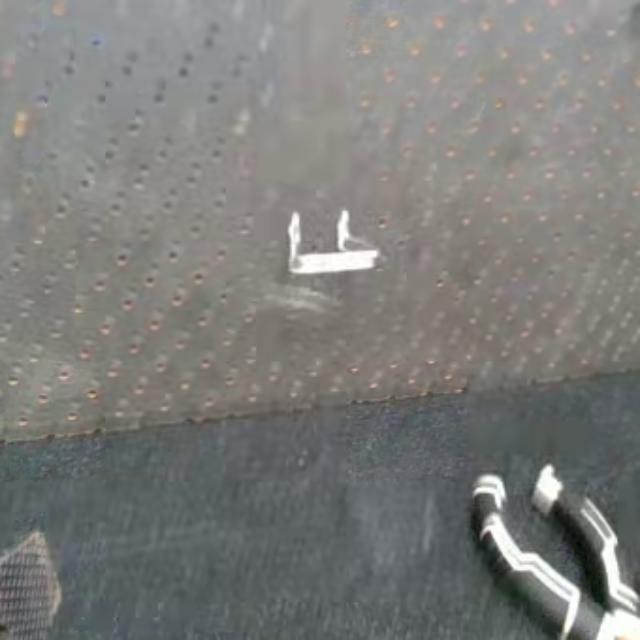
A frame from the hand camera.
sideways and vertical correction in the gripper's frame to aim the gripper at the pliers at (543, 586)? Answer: It's 0.081 m right and 0.134 m down in the gripper's frame.
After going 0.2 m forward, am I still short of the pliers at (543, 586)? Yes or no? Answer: No
